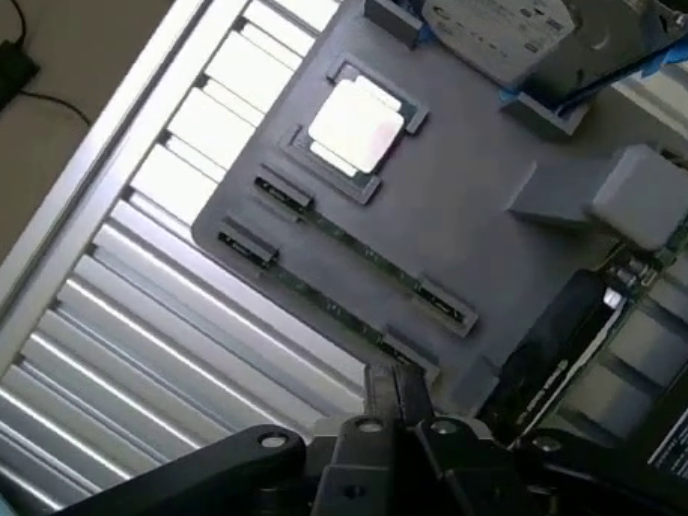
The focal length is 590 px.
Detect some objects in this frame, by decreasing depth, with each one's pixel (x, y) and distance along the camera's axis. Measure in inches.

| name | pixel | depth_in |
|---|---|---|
| green RAM stick | [306, 291] | 13.4 |
| green RAM stick | [301, 206] | 12.6 |

